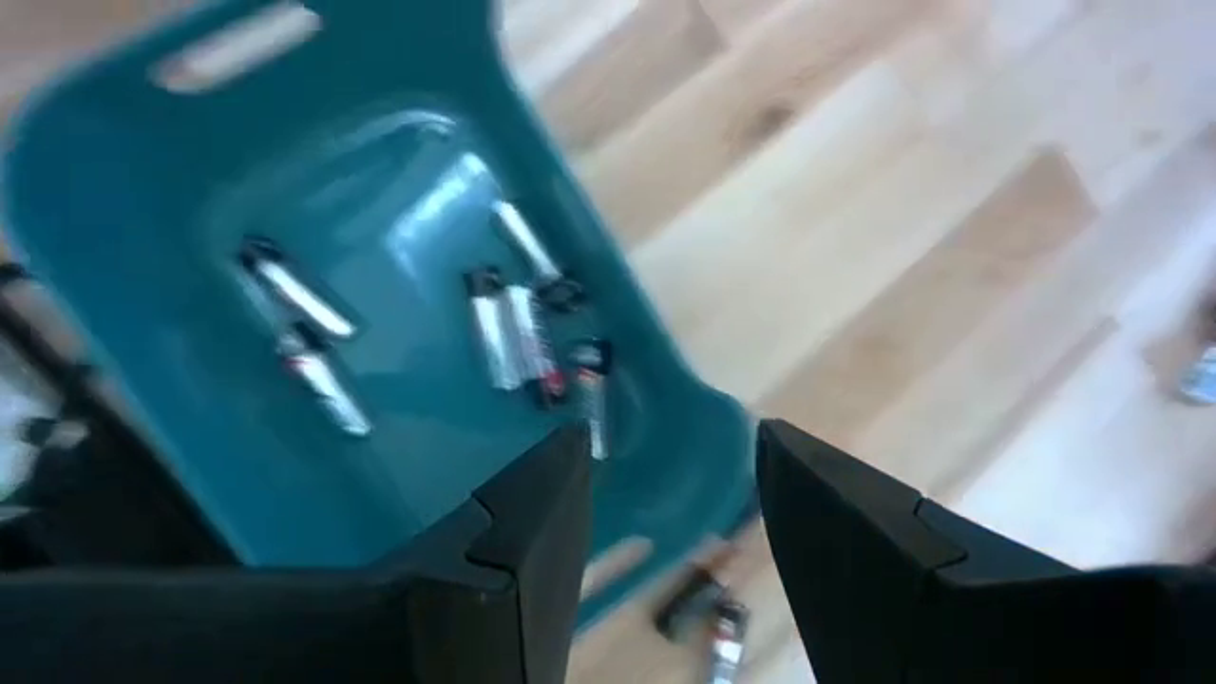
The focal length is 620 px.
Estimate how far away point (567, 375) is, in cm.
26.1
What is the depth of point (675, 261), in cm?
27.3
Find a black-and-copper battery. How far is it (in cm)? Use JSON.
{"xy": [538, 367], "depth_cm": 25.3}
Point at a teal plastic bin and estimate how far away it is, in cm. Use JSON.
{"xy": [348, 152], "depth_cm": 24.4}
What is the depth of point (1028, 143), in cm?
30.2
